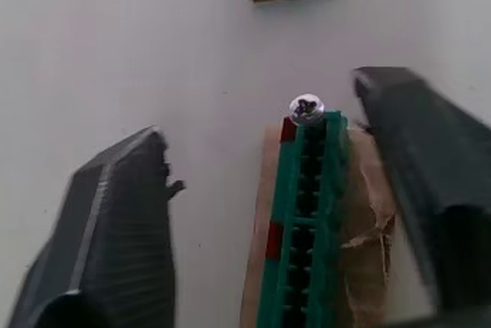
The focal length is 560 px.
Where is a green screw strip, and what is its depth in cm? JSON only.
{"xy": [302, 213], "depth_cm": 10.3}
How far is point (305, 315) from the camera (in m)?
0.093
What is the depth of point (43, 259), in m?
0.070
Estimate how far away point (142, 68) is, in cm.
14.3
